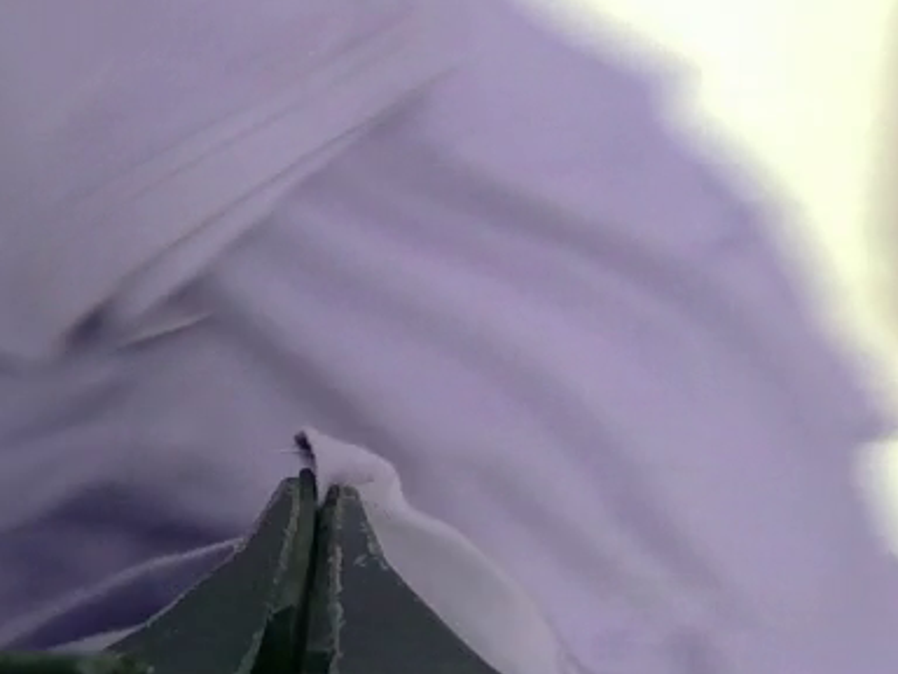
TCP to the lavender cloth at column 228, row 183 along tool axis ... 0.114 meters
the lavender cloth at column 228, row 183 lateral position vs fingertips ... Left 0.031 meters
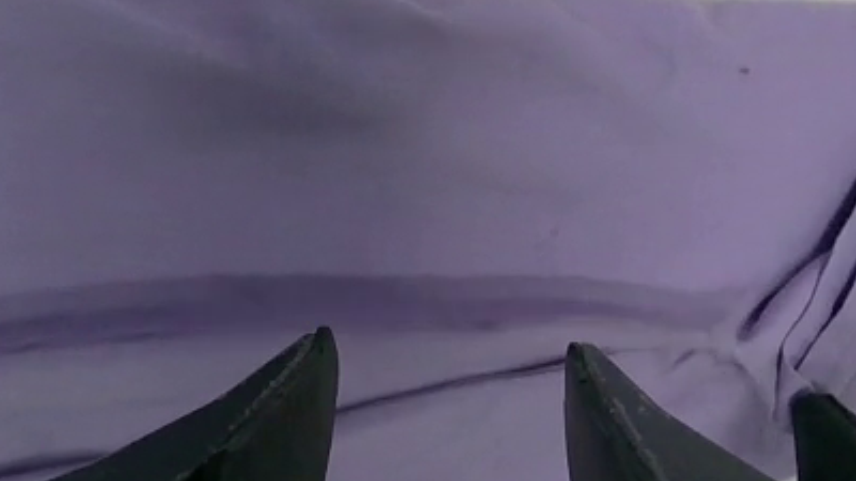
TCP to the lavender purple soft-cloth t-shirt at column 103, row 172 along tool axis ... 0.056 meters
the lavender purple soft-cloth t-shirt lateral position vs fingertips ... Left 0.083 meters
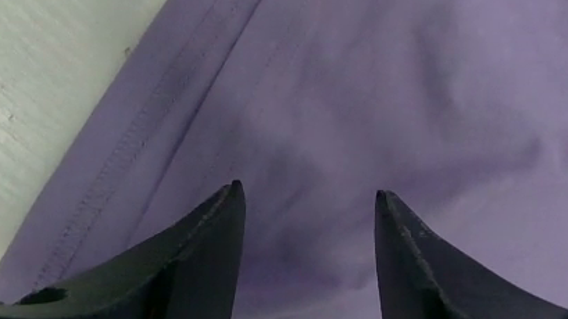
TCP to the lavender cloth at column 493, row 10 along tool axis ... 0.095 meters
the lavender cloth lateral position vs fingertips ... Right 0.070 meters
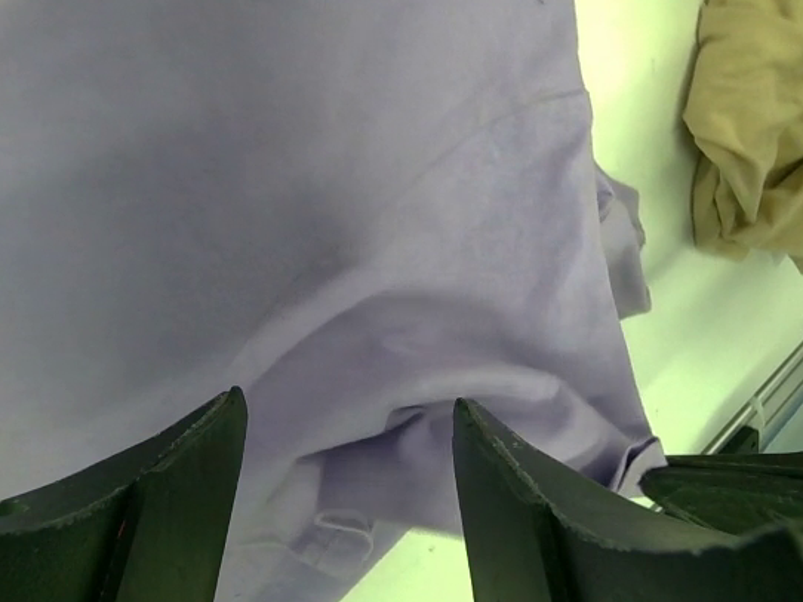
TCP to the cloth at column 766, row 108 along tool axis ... 0.189 meters
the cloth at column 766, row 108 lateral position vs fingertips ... Right 0.199 meters
